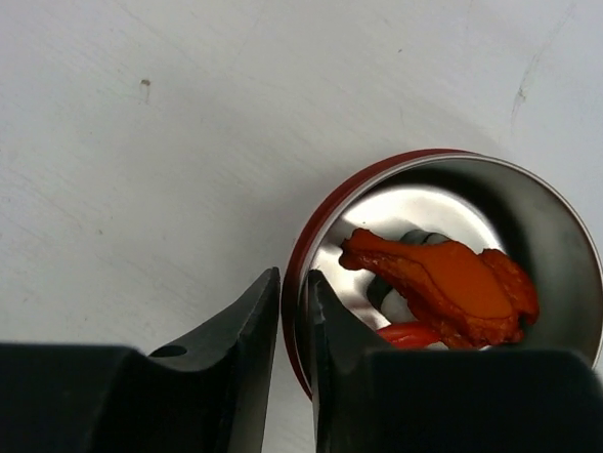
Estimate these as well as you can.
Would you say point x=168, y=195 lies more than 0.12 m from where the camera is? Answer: yes
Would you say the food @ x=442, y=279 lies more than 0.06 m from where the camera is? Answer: yes
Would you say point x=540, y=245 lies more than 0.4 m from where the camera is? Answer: no
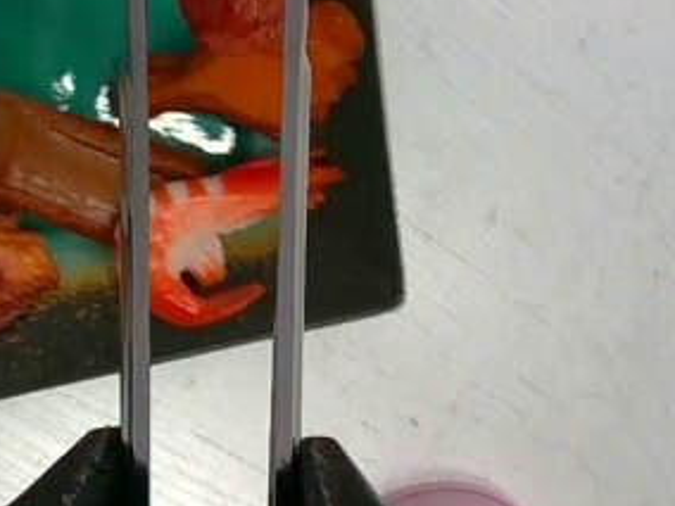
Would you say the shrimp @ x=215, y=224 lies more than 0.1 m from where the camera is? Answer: yes
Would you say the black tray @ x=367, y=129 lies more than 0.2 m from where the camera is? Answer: yes
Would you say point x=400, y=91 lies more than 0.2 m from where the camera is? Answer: yes
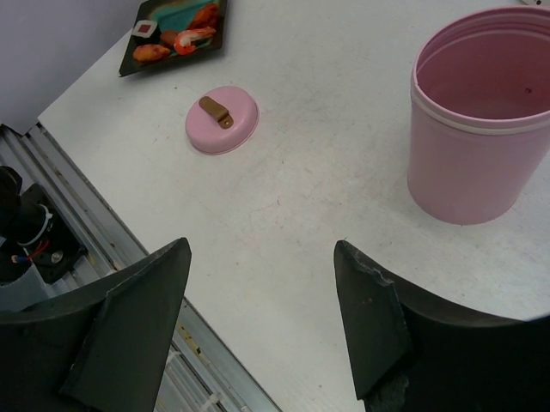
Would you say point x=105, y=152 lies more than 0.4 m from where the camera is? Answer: yes
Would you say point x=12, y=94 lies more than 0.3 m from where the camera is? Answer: yes
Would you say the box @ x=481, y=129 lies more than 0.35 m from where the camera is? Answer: no
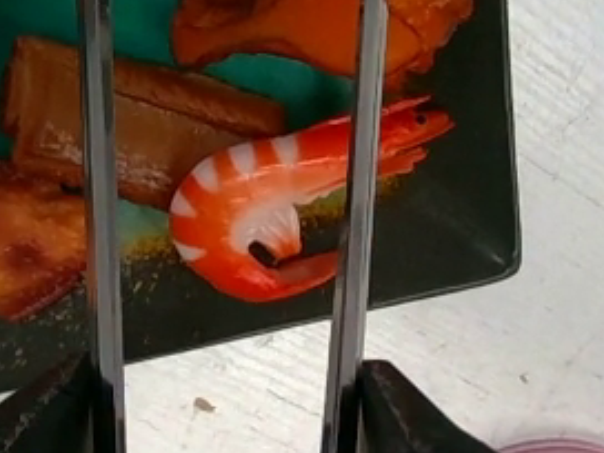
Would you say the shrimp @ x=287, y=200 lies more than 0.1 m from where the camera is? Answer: yes
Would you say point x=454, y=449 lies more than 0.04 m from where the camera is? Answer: yes
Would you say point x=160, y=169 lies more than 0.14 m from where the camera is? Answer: yes
